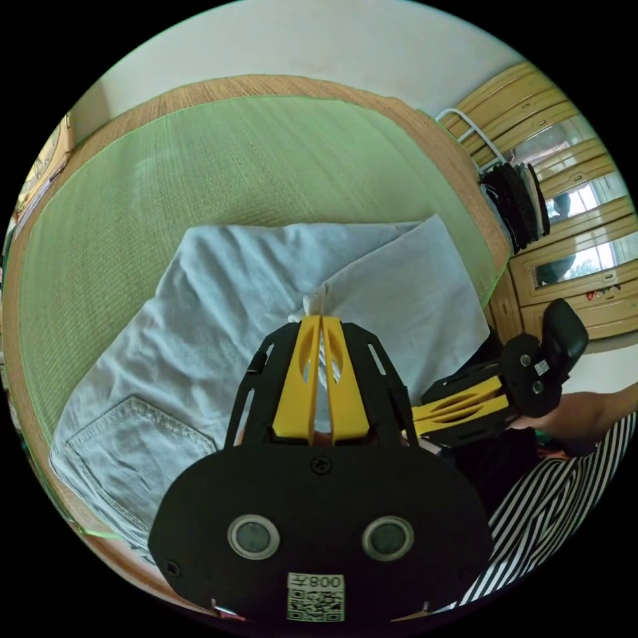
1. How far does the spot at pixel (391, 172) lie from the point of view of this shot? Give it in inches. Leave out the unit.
15.0
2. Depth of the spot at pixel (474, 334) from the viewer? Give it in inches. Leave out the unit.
13.9
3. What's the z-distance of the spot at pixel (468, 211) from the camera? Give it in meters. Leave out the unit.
0.530
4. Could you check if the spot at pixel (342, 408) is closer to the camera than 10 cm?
Yes.
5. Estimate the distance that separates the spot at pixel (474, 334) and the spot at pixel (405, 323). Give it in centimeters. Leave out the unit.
23.4
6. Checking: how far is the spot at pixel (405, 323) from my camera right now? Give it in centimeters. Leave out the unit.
28.8
